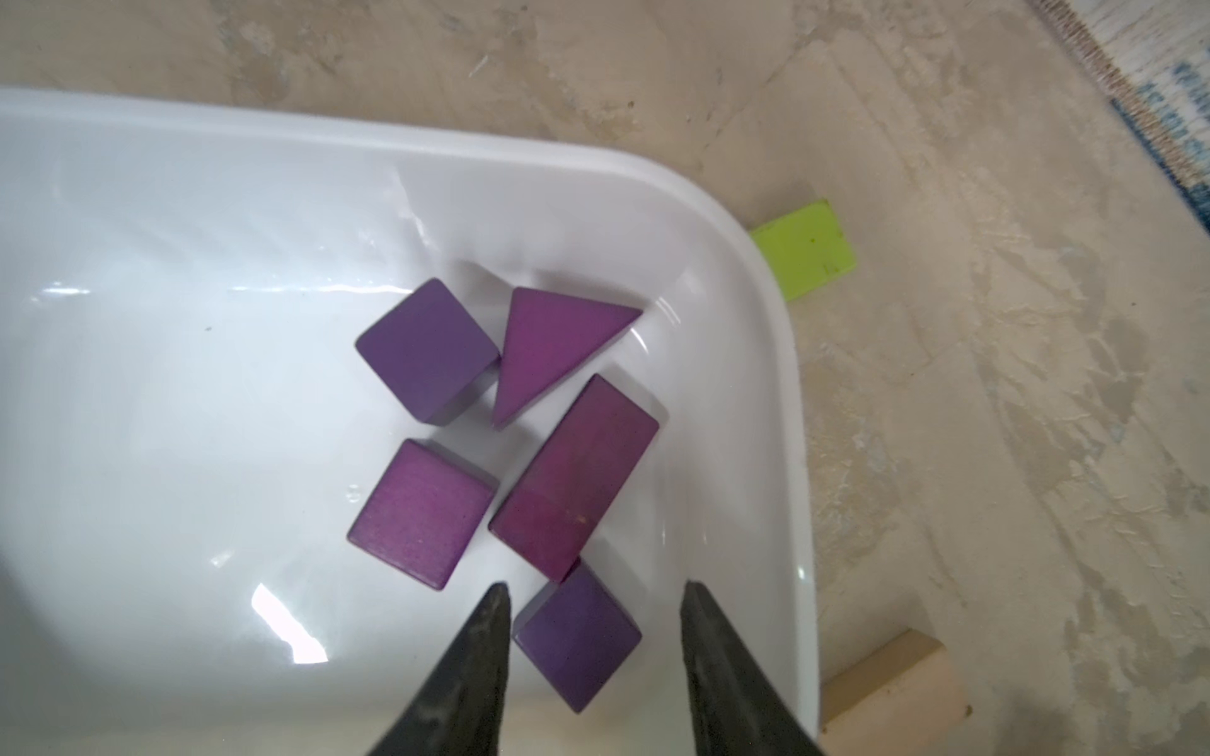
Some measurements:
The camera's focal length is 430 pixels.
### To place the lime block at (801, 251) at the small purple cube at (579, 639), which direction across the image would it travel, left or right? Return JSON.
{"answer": "left"}

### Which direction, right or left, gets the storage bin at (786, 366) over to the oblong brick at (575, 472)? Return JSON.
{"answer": "left"}

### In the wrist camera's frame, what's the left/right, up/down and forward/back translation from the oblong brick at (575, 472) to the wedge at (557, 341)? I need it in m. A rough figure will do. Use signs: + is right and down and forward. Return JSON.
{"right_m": -0.01, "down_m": -0.04, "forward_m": -0.01}

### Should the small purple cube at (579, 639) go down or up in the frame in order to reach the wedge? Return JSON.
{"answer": "up"}

